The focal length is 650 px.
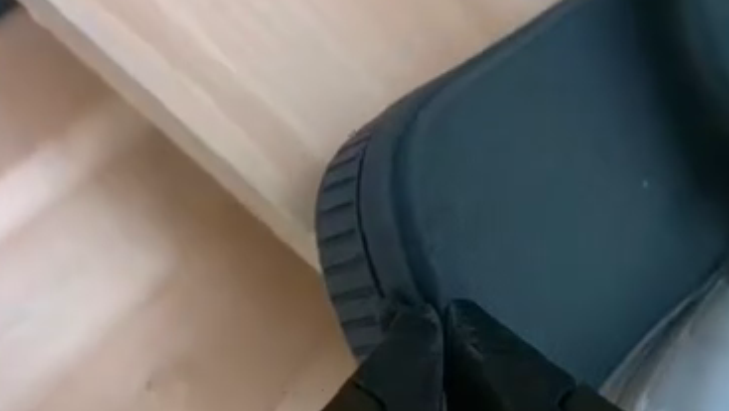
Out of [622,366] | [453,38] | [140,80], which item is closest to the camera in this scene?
[140,80]

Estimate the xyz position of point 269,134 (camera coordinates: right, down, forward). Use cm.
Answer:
(-2.4, -1.8, 15.9)

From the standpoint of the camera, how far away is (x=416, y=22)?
0.19m

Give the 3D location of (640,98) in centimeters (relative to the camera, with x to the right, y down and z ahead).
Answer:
(8.0, -3.1, 18.7)

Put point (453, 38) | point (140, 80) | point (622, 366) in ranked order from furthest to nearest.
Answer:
point (453, 38) > point (622, 366) > point (140, 80)

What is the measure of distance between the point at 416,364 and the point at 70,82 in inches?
5.46

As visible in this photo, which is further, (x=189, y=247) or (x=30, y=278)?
(x=189, y=247)

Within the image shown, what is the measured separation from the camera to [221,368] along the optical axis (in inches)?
6.98

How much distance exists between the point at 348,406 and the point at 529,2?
0.19m

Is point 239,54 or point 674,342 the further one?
point 674,342

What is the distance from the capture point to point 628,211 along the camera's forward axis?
0.18 m

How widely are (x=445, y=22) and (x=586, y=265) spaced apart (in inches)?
3.39

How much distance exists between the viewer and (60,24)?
0.464 ft

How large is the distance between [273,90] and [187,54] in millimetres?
22

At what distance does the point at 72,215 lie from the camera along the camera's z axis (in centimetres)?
16.6

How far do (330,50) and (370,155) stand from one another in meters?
0.05

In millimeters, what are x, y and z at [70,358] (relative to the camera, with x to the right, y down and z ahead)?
(-73, 38, 159)

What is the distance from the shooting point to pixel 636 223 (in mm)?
179

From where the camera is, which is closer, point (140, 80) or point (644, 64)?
point (140, 80)

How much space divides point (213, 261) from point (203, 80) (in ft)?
0.18

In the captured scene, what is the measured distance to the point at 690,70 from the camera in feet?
0.65

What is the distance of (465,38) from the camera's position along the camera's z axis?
0.668ft

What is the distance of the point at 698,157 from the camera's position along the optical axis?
0.649 feet
